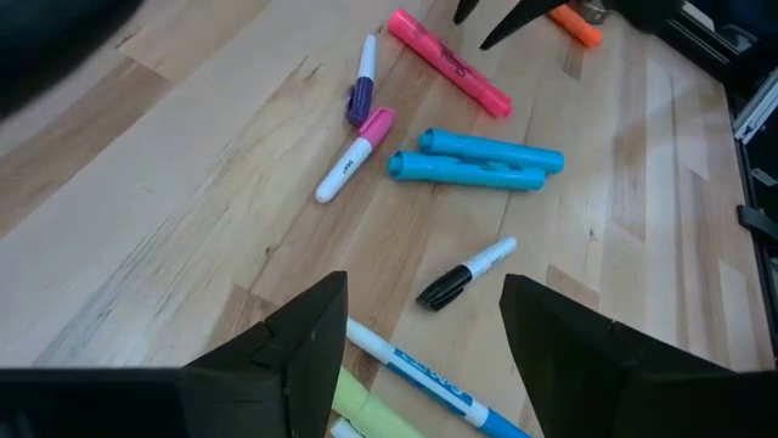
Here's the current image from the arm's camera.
Give the straight-line distance between the purple-capped white marker located at (360, 99) and the tool tip. (in cm) A rough figure will do. Number only. Answer: 19
In the left-right direction, how far is the black-capped white marker located at (468, 270) from the fingers, in cm? A rough figure will do. Answer: right by 4
7 centimetres forward along the gripper axis — would that still leave it short of the black-capped white marker located at (468, 270)? Answer: yes
